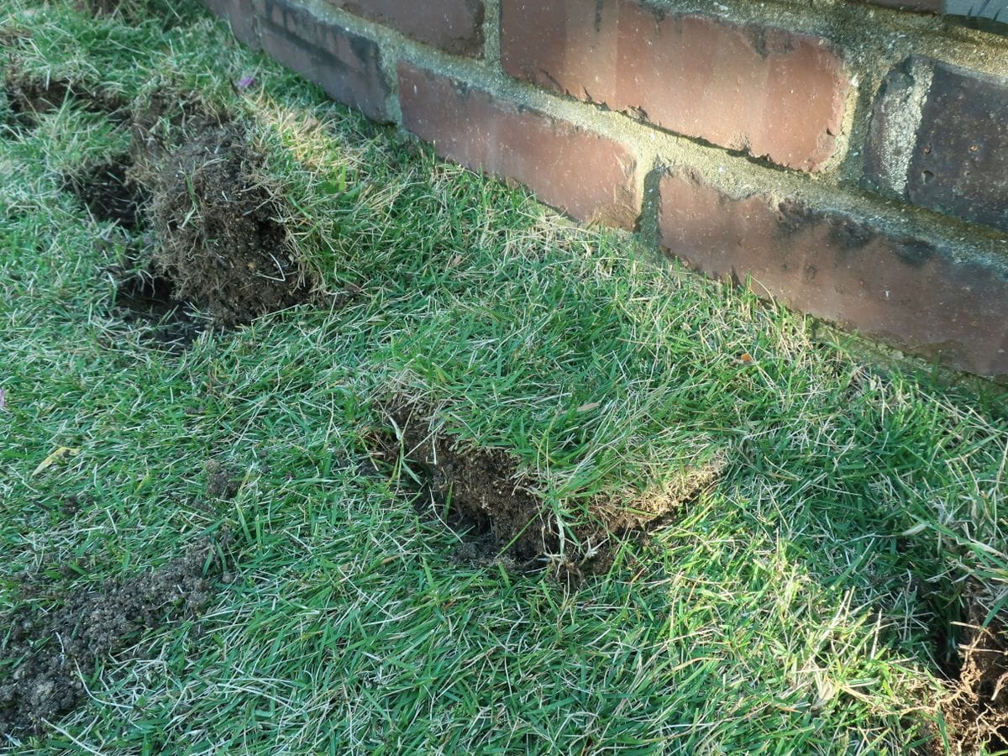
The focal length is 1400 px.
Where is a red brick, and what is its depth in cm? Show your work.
Location: (522, 146)
Endpoints: (399, 90), (639, 201)
Span in pixels = sqrt((639 - 399)^2 + (201 - 90)^2) = 264 px
True span: about 17.5 cm
Distance from the camera = focal length * true span / span in pixels = 1400 * 17.5 / 264 = 92.8 cm
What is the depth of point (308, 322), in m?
0.887
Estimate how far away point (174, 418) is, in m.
0.835
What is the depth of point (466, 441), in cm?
76.1
